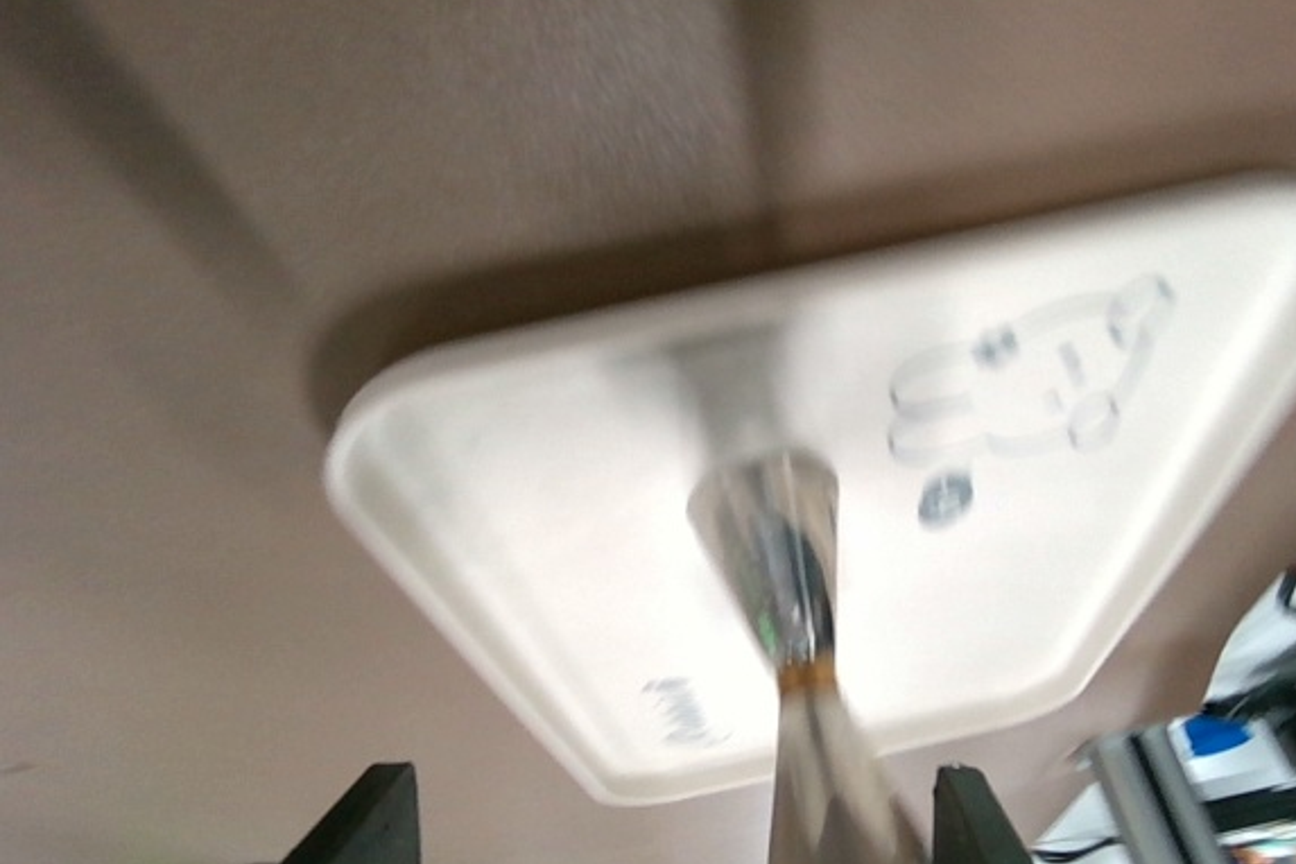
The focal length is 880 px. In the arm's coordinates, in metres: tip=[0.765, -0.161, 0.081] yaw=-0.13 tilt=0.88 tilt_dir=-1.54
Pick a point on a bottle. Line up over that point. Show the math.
Bottle: at (792, 593)
Spot straight below the gripper: (618, 476)
Offset right in the picture ≈ 0.035 m
Offset up in the picture ≈ -0.015 m
Picture right, in the arm's axes = (cos(yaw), sin(yaw)) = (cos(-0.13), sin(-0.13)) = (0.992, -0.130)
Picture up, in the arm's axes = (-sin(yaw), cos(yaw)) = (0.130, 0.992)
Move = offset right × picture right + offset up × picture up = 0.035 × (0.992, -0.130) + (-0.015) × (0.130, 0.992) = (0.033, -0.019) m
Target = tip + move = (0.765, -0.161) + (0.033, -0.019) = (0.798, -0.180) m
Distance to move = √(0.033² + (-0.019)²) = 0.038 m
Lined up before moving (within 0.02 m)? 0.038 ≥ 0.02, so no
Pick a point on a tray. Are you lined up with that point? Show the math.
Tray: at (451, 478)
Spot straight below the gripper: (618, 476)
Offset right in the picture ≈ -0.038 m
Offset up in the picture ≈ 0.010 m
Picture right, in the arm's axes = (cos(yaw), sin(yaw)) = (cos(-0.13), sin(-0.13)) = (0.992, -0.130)
Picture up, in the arm's axes = (-sin(yaw), cos(yaw)) = (0.130, 0.992)
Move = offset right × picture right + offset up × picture up = -0.038 × (0.992, -0.130) + 0.010 × (0.130, 0.992) = (-0.036, 0.015) m
Target = tip + move = (0.765, -0.161) + (-0.036, 0.015) = (0.729, -0.146) m
Distance to move = √((-0.036)² + 0.015²) = 0.039 m
Lined up (within 0.02 m)? 0.039 ≥ 0.02, so no
